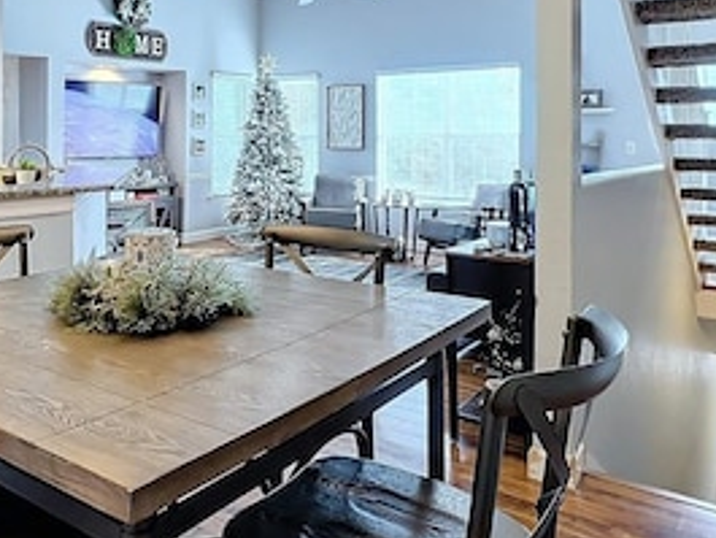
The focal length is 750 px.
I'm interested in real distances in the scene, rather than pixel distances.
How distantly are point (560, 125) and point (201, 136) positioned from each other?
6.58m

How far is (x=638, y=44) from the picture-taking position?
349 centimetres

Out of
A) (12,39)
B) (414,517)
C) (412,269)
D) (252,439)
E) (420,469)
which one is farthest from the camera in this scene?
(412,269)

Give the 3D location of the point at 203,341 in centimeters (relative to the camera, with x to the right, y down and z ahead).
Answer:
(-35, 16, 169)

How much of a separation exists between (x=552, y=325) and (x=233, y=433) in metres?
1.99

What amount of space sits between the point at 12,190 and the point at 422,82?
19.8 feet

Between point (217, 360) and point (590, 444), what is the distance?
7.94 feet

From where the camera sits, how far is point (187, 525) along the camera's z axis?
1233mm

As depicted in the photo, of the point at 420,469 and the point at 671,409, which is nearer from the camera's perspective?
the point at 420,469

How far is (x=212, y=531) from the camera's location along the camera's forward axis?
2602 mm

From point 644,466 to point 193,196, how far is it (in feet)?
19.6

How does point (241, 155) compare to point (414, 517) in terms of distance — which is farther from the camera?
point (241, 155)

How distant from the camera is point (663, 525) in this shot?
288 cm

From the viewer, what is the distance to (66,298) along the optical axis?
1.76 meters

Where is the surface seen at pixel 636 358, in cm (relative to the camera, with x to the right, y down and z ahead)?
(125, 37, 395)

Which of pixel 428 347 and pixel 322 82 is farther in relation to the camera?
pixel 322 82

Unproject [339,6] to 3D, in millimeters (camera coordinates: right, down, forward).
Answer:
(-252, -3287, 9092)

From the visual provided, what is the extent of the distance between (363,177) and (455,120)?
1.29 meters

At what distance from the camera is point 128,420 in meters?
1.23

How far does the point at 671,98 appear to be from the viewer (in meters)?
3.72

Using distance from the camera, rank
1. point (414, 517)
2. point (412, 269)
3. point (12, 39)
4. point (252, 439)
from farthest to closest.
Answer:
point (412, 269)
point (12, 39)
point (414, 517)
point (252, 439)

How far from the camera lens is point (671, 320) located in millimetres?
4561

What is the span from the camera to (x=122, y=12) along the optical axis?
7.37m
